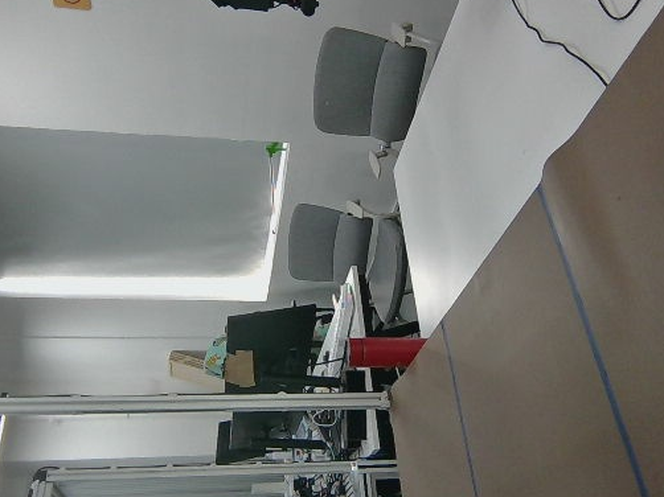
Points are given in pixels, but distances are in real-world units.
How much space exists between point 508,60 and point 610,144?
516mm

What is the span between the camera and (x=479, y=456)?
3.144 feet

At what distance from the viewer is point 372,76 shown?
2.482 m

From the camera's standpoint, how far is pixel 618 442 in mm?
634

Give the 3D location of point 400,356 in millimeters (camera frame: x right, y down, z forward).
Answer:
(148, 235, 1338)

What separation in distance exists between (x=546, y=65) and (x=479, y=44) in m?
0.287

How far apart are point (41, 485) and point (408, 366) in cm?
117.0

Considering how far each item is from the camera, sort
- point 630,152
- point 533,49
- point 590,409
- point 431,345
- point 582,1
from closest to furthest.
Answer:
point 630,152 < point 590,409 < point 582,1 < point 533,49 < point 431,345

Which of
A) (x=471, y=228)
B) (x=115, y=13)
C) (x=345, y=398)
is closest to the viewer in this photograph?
(x=471, y=228)

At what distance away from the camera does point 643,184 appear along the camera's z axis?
60.0cm

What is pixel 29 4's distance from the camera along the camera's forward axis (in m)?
2.610

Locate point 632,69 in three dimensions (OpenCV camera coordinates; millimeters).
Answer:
(307, -183, 616)

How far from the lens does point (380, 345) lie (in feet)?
4.418

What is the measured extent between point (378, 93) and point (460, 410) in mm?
1704

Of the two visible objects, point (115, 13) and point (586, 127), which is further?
point (115, 13)

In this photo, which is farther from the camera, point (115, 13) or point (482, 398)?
point (115, 13)

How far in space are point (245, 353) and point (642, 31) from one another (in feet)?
5.697

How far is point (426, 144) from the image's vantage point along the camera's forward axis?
5.053ft

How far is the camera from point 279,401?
137.9cm

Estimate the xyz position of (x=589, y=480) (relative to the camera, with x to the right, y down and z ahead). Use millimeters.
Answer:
(285, 257, 682)

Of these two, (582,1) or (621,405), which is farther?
(582,1)

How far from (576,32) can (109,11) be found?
233.0cm

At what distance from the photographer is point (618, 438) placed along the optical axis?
2.081ft
